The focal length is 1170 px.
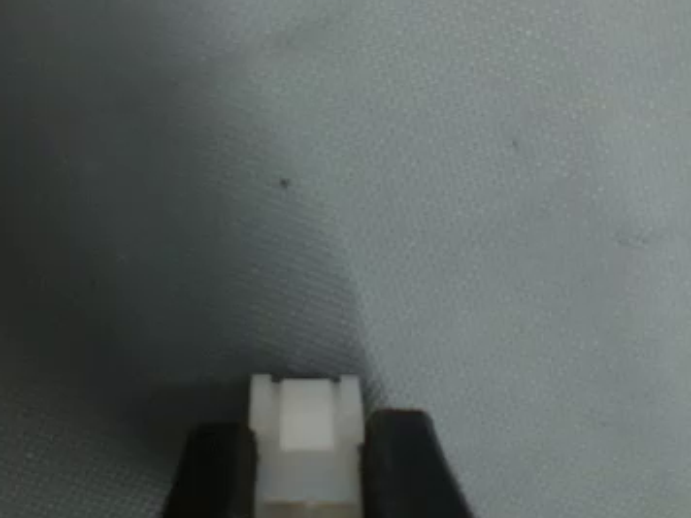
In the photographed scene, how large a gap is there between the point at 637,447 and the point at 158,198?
0.06m

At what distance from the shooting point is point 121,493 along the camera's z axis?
0.13 metres

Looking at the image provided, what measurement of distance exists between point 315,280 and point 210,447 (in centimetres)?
2.0

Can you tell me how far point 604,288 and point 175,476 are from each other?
51 millimetres

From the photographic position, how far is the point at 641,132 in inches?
4.85

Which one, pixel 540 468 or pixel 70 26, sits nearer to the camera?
pixel 70 26

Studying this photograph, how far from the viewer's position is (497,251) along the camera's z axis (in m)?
0.13

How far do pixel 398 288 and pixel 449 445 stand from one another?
1.9 cm

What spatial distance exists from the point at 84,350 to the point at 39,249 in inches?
0.48

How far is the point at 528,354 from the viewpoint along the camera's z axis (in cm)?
13.0

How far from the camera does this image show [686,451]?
0.14m

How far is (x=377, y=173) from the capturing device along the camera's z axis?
4.82 inches

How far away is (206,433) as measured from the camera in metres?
0.13

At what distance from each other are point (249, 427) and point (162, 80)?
0.120 ft

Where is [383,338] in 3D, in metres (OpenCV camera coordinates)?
(0.004, 0.009, 0.128)

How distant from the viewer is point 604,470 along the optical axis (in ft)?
0.45

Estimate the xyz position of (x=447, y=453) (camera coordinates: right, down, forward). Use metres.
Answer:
(0.011, 0.021, 0.133)

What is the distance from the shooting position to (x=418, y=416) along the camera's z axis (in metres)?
0.13

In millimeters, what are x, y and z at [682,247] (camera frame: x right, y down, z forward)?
(35, -1, 128)
